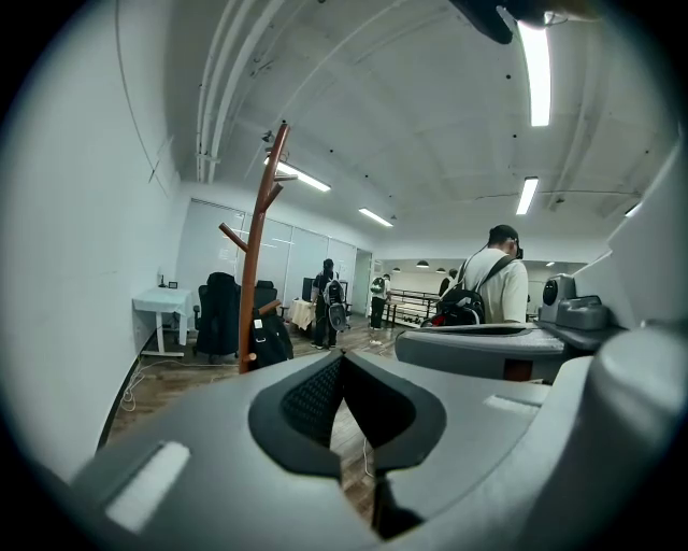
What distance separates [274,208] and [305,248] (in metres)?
1.132

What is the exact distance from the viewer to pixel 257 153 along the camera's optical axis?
1.858 m

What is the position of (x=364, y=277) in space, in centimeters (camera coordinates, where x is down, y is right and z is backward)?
(12.3, 65.1, -536.1)

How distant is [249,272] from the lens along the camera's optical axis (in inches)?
13.84

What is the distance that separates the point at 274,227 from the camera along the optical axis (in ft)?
10.329

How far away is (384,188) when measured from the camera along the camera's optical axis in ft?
12.158

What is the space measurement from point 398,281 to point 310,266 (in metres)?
3.217

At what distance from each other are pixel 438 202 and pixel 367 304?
12.256ft

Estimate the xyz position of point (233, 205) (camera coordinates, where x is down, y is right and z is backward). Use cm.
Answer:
(-126.1, -205.3, -251.0)

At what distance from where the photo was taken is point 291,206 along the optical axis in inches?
131.90

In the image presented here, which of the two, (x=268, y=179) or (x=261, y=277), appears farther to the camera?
(x=261, y=277)

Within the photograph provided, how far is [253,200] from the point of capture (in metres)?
2.753

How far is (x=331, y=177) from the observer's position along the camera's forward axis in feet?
10.592

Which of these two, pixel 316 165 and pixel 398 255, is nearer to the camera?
pixel 316 165

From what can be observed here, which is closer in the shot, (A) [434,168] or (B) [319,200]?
(A) [434,168]

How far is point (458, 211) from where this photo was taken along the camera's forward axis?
150.06 inches

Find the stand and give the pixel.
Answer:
[254,248]

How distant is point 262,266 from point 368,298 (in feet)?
11.284

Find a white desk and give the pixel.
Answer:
[161, 307]
